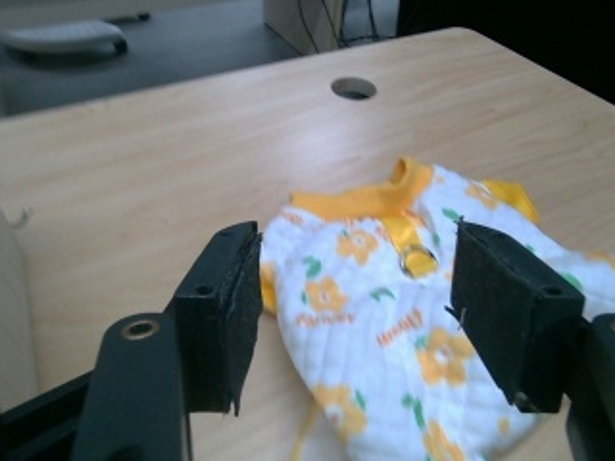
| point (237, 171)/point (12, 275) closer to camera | point (12, 275) |
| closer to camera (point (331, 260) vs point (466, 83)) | point (331, 260) |
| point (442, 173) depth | 30.3 cm |
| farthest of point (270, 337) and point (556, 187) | point (556, 187) |
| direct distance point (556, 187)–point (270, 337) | 27.8 cm |
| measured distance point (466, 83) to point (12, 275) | 46.0 cm |
